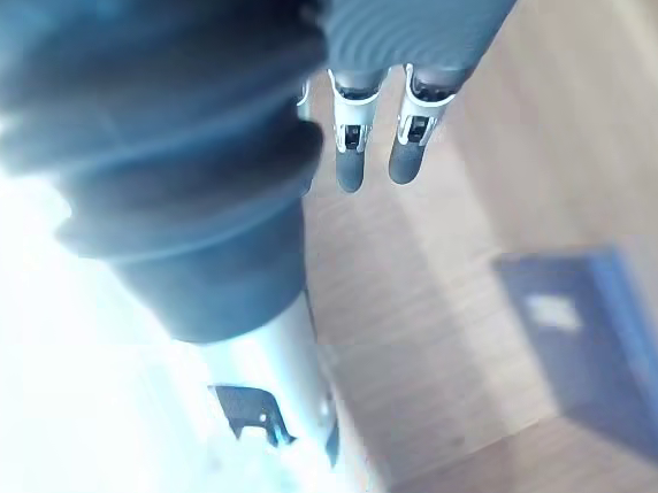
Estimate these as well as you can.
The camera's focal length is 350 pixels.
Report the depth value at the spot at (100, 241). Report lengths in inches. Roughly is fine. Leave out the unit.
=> 3
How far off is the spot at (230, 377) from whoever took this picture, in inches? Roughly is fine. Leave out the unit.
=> 7
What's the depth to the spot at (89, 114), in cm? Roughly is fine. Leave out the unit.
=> 6
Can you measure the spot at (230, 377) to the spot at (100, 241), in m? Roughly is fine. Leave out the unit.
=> 0.11
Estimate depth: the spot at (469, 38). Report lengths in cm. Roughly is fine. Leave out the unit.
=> 8
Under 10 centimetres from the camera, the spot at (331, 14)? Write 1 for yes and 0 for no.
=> 1
